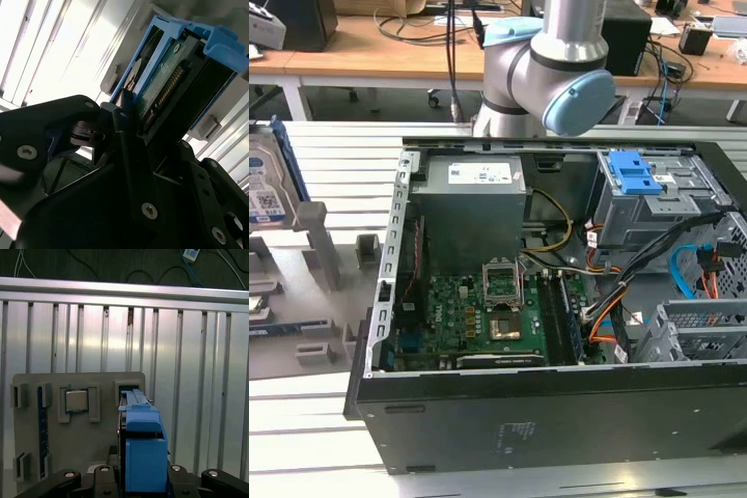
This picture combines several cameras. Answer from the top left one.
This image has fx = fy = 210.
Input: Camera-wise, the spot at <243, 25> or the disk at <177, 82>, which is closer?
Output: disk at <177, 82>
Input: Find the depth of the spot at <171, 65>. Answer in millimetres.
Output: 116
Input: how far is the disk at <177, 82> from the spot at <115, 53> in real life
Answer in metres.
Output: 0.224
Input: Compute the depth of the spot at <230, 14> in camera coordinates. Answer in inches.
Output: 6.3
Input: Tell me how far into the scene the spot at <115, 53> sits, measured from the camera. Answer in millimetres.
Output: 307
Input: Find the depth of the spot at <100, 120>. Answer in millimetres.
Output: 111
